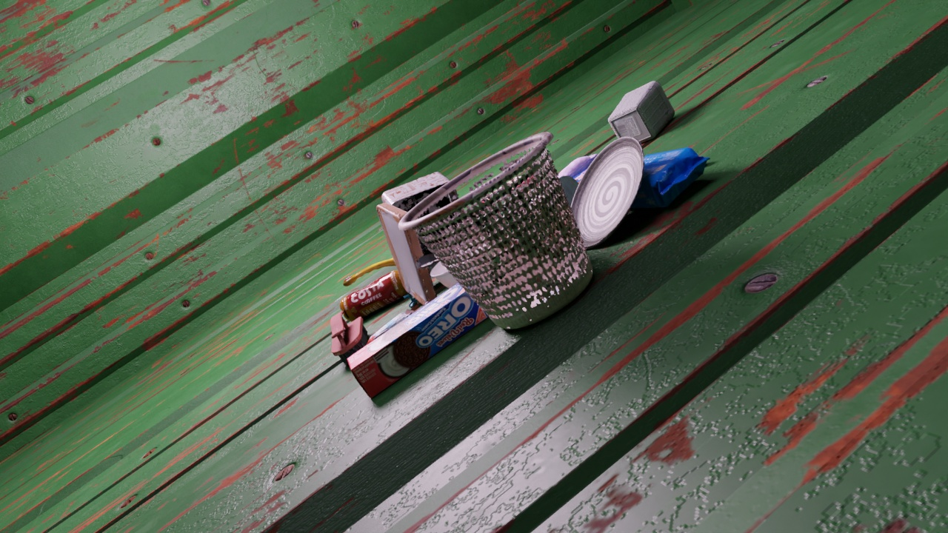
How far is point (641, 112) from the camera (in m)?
1.367
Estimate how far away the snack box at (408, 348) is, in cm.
97.8
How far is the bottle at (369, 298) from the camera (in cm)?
138.2
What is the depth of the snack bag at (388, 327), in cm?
115.2
